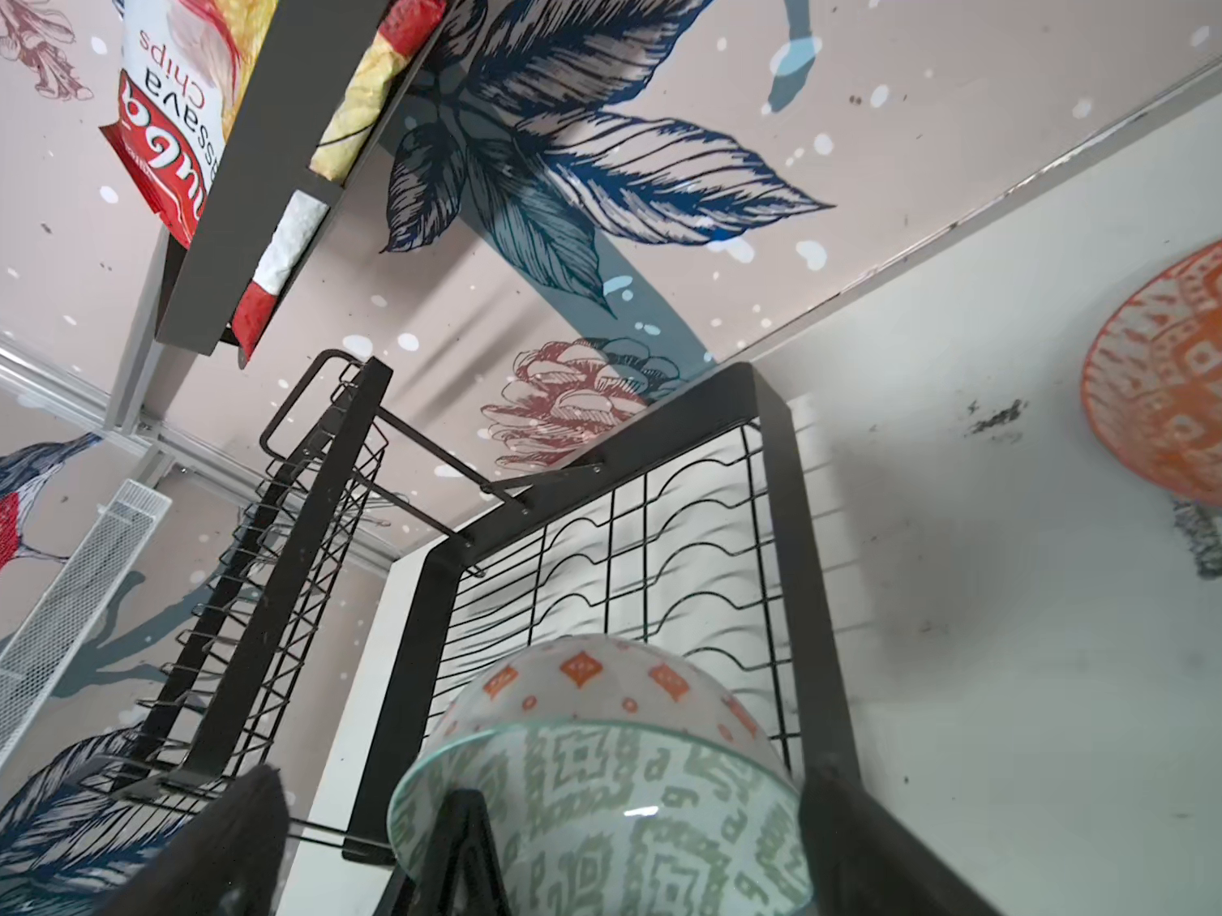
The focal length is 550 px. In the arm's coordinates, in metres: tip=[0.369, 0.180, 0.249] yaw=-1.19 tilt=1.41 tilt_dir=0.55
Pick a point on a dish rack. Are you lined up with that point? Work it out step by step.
Dish rack: pixel (790, 548)
Going straight down, the gripper lands: below the image
Offset right in the image: about 0.014 m
Offset up in the image: about 0.158 m
Image right, in the arm's axes = (cos(yaw), sin(yaw)) = (cos(-1.19), sin(-1.19)) = (0.372, -0.928)
Image up, in the arm's axes = (-sin(yaw), cos(yaw)) = (0.928, 0.372)
Move = offset right * image right + offset up * image up = 0.014 * (0.372, -0.928) + 0.158 * (0.928, 0.372) = (0.152, 0.046) m
Target = tip + move = (0.369, 0.180) + (0.152, 0.046) = (0.521, 0.226) m
Distance to move = sqrt(0.152^2 + 0.046^2) = 0.159 m
Lined up (within 0.02 m)? 0.159 >= 0.02, so no
